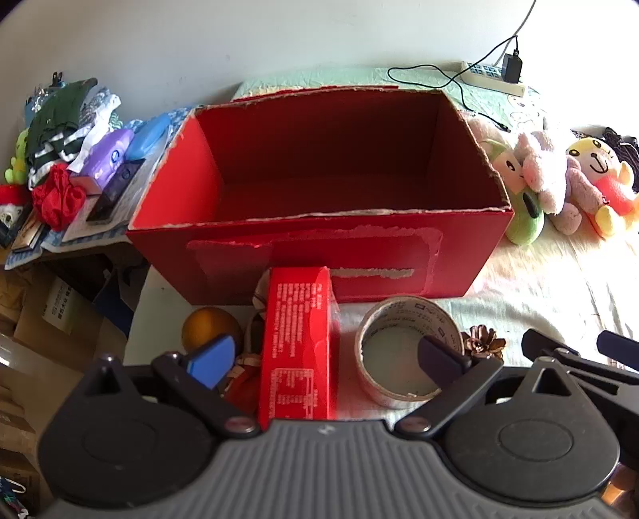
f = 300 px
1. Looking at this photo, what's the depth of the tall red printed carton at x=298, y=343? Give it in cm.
19.2 cm
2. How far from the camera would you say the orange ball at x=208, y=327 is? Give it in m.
0.229 m
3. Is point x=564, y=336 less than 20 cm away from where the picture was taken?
no
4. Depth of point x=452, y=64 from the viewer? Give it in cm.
58.5 cm
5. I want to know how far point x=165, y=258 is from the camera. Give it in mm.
224 mm
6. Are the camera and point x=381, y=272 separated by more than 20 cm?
yes
